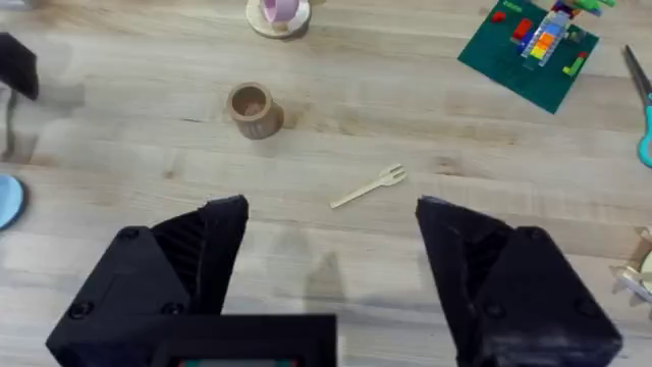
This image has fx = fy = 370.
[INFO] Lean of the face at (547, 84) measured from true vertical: 88°
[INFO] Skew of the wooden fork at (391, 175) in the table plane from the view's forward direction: 64°
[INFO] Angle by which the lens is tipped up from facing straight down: 17°
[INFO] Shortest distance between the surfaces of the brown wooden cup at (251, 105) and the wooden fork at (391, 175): 12.2 centimeters
